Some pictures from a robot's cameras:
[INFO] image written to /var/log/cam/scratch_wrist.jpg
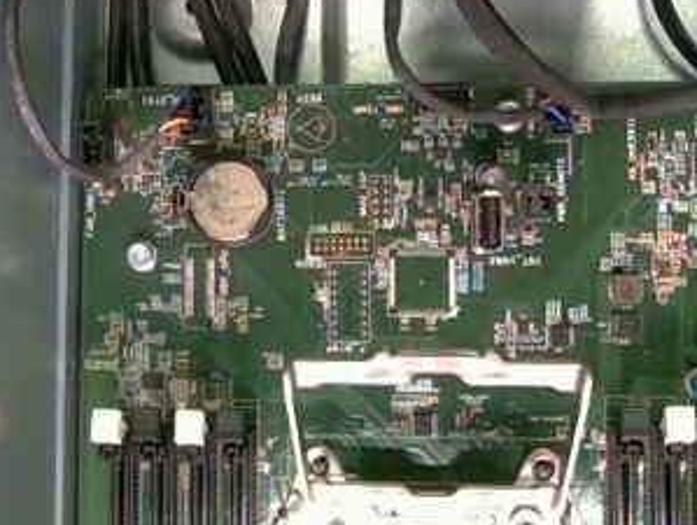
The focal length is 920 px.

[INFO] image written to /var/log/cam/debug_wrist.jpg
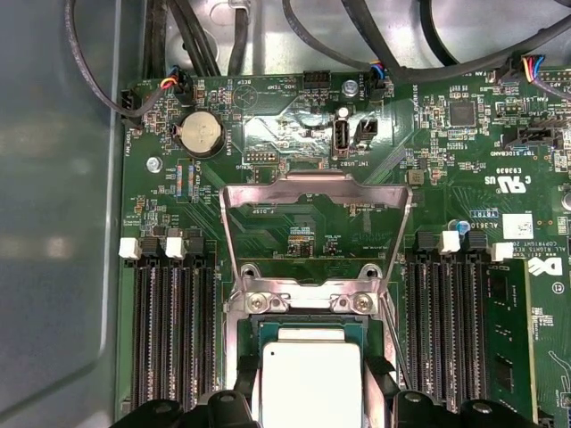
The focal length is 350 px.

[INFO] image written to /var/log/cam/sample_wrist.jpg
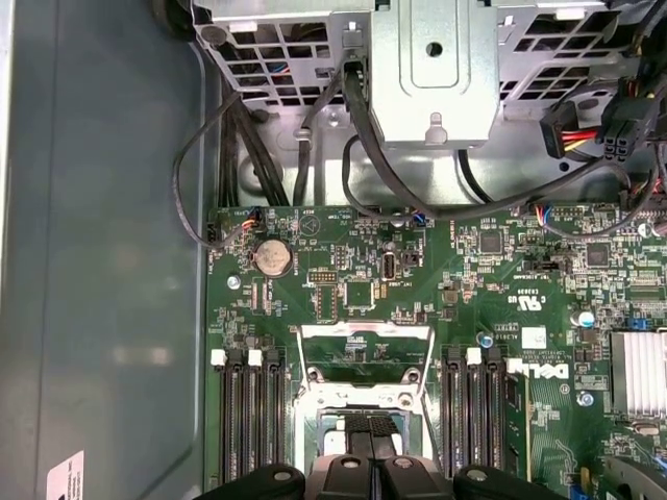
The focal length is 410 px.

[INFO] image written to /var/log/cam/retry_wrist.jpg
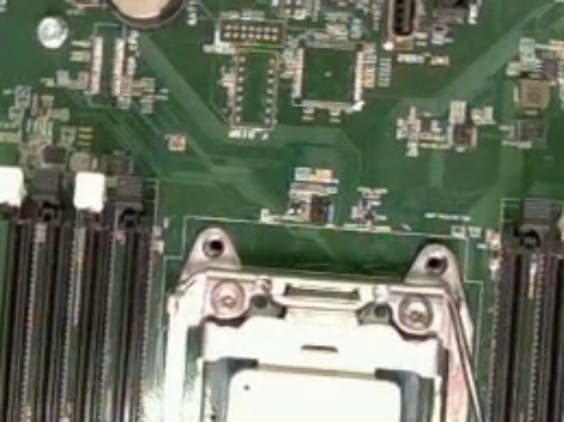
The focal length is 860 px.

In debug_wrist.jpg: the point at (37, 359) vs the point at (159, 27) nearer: The point at (37, 359)
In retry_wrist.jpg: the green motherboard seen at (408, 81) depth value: 21.8 centimeters
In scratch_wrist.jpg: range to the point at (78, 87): 23.9 centimeters
